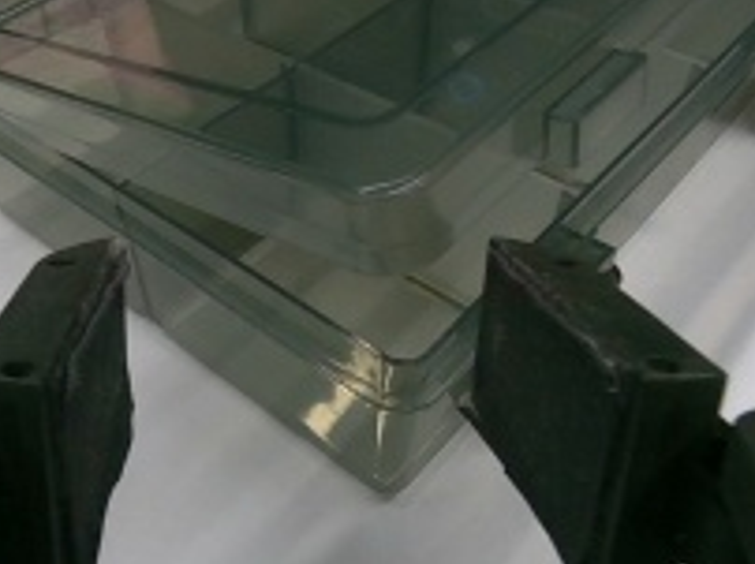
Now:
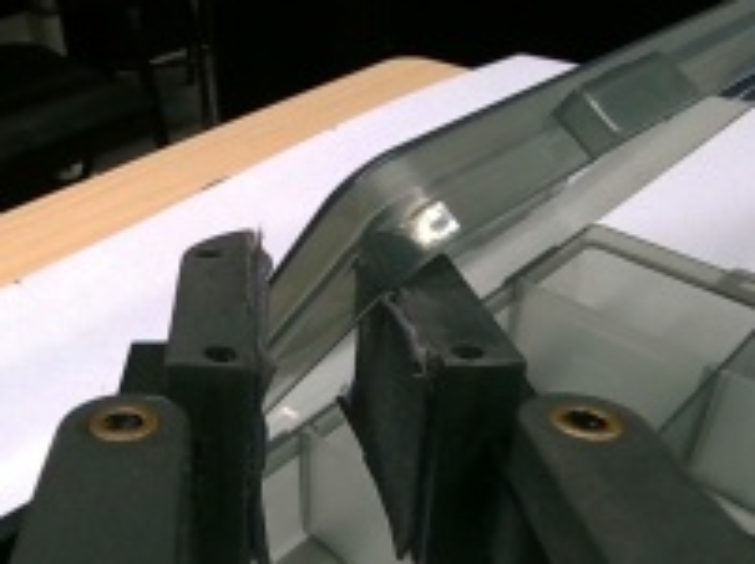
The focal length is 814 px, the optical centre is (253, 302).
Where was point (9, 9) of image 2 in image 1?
out of view
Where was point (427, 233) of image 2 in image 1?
moved
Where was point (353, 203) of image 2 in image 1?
moved
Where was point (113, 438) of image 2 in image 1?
on the gripper
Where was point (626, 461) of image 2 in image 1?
on the gripper
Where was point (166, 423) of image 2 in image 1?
on the gripper
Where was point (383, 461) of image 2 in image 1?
on the gripper
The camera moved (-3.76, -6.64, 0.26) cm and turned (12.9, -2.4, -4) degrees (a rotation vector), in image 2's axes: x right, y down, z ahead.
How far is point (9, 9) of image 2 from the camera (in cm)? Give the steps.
Match in image 1: out of view, so can't triangulate
Estimated depth: about 159.1 cm
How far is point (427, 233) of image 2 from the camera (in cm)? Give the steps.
Match in image 1: it moved, so can't triangulate
Estimated depth: about 9.3 cm
